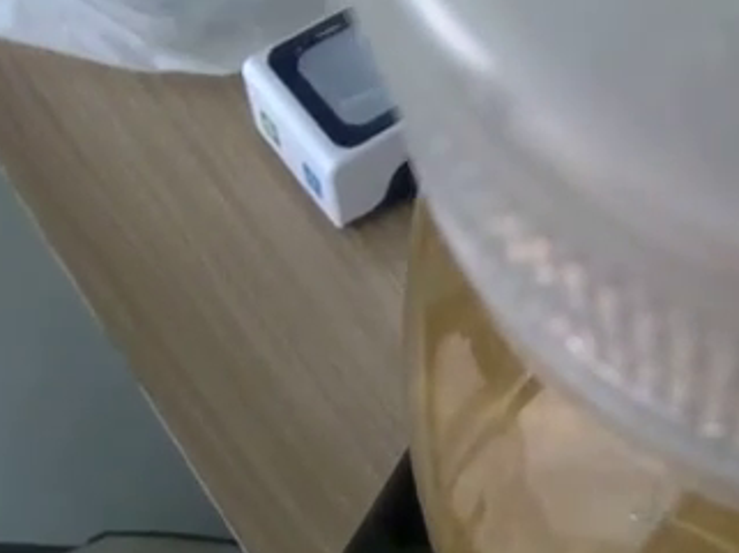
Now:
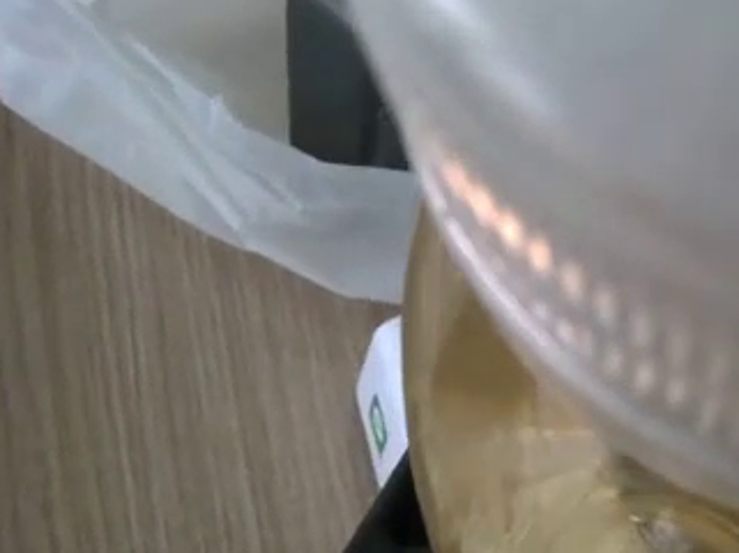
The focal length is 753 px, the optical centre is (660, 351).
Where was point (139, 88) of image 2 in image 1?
out of view
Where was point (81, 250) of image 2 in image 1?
[68, 94]
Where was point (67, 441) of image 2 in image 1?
[112, 184]
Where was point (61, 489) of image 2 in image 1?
[121, 206]
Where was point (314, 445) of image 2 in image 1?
[246, 156]
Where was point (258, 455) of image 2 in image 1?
[217, 168]
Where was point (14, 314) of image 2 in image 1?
[52, 134]
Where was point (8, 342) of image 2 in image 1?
[56, 147]
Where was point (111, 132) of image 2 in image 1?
[49, 23]
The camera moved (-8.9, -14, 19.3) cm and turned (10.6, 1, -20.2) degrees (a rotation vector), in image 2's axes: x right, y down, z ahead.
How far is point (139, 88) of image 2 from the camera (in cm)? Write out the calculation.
In image 1: out of view, so can't triangulate
Estimated depth ≈ 23.9 cm
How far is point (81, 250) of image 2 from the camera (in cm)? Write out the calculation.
In image 1: (68, 94)
Lens distortion: small
Corrected for the turn = (68, 94) rotated by (-10.6, -1, 20.2) degrees = (183, 60)
Parallax in y = 60 − 250 = -190 px
Pixels from centre = 60 − 351 = -291 px
Depth = (focal length × move down − pixels from centre × move ahead) / parallax = (753 × (-14) − (-291) × 19.3) / (-190) = (-10542 − (-5616.3)) / (-190) = -4925.7 / (-190) = 25.9 cm
